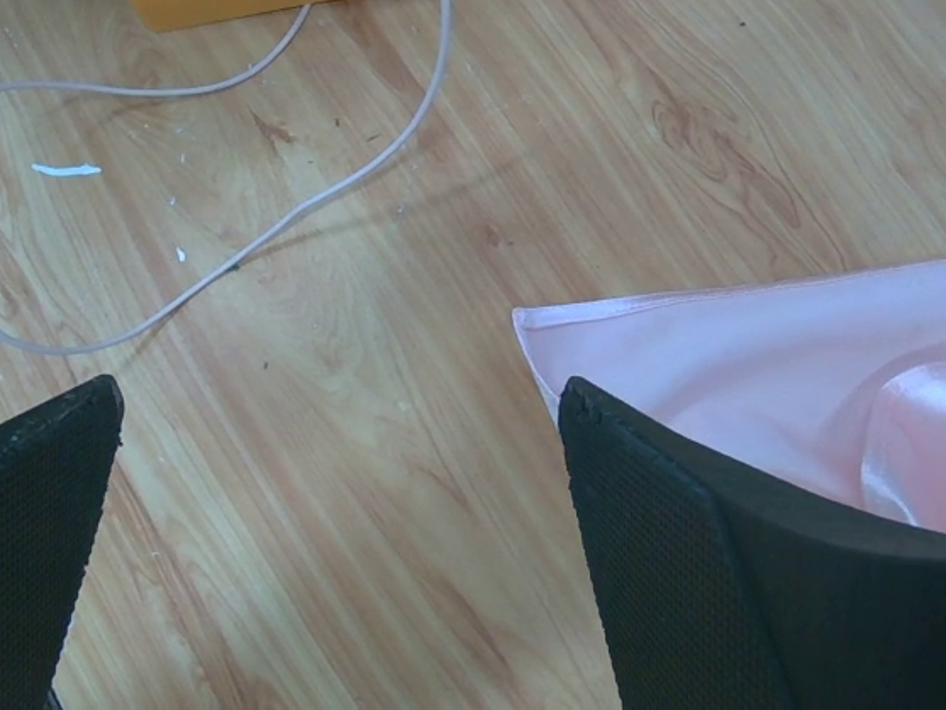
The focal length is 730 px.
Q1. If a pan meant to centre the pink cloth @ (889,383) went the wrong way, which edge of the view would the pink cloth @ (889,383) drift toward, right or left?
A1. right

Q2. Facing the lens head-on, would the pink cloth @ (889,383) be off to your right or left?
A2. left

